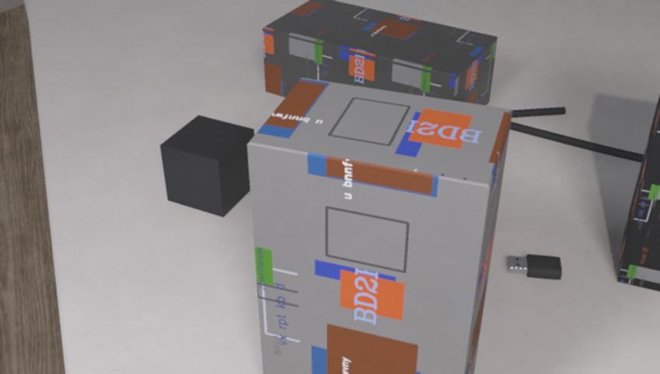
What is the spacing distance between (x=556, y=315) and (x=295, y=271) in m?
0.20

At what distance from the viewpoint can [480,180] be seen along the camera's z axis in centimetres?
30.0

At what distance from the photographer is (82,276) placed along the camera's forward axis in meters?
0.51

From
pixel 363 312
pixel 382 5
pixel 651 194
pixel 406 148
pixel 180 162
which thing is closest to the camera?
pixel 406 148

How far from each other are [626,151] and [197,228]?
339mm

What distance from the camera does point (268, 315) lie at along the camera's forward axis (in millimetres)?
375

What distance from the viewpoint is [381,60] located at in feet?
2.08

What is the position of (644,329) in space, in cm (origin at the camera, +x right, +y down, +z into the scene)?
(18.6, 8.5, 46.8)

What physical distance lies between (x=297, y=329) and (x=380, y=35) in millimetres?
360

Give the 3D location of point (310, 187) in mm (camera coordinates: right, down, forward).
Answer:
(-8, 0, 325)

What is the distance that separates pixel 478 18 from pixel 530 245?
399 mm

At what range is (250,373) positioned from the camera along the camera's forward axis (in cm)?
44.0

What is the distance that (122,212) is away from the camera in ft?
1.86

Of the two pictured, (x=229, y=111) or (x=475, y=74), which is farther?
(x=229, y=111)

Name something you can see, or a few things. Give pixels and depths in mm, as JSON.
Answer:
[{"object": "cube", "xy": [207, 165], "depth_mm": 540}]

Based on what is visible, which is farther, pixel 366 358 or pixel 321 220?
pixel 366 358

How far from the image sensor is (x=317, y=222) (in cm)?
33.4

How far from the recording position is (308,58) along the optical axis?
67.4 cm
